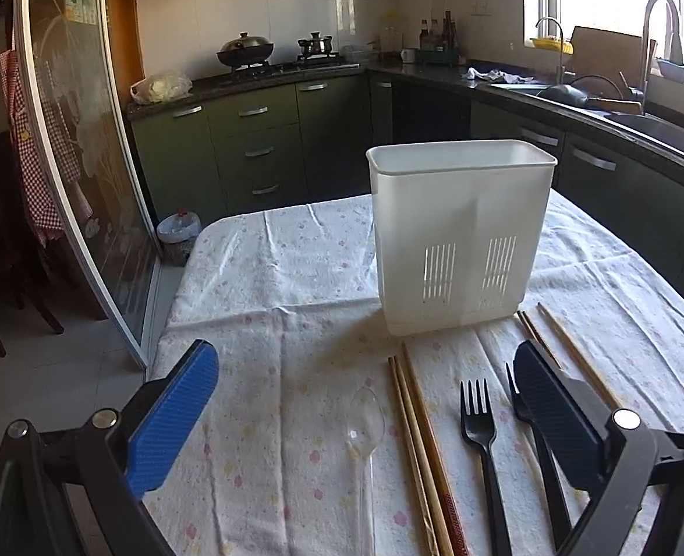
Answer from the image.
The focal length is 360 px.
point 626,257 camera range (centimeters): 36.0
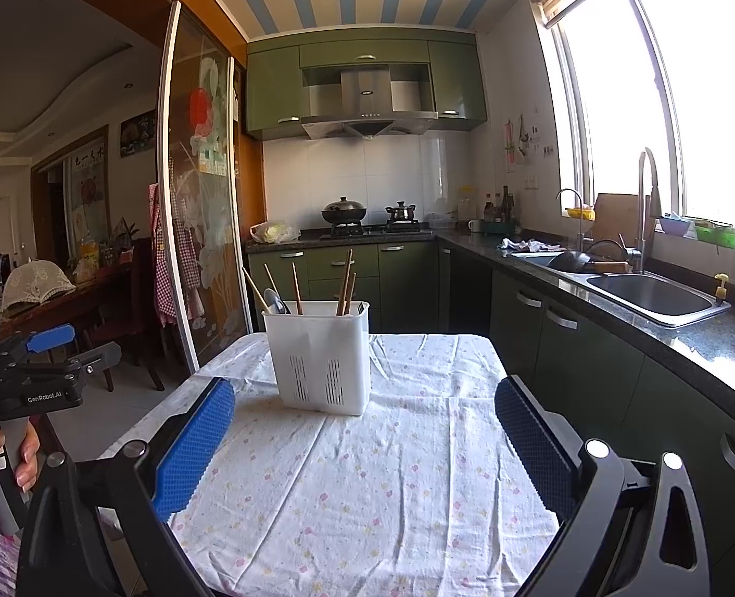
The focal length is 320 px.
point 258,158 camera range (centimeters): 230.7
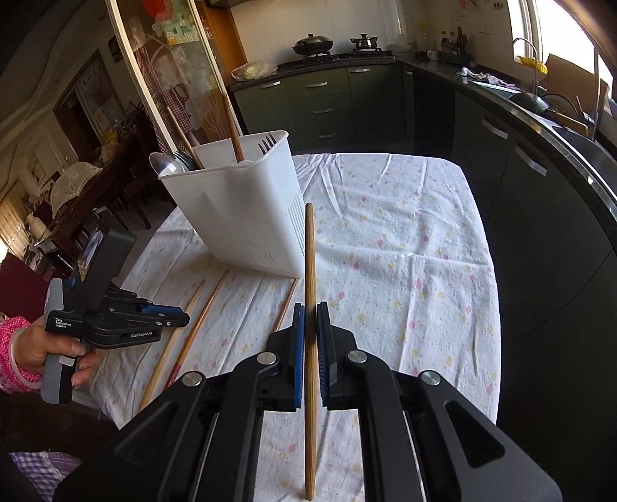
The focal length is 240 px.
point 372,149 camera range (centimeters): 179.1
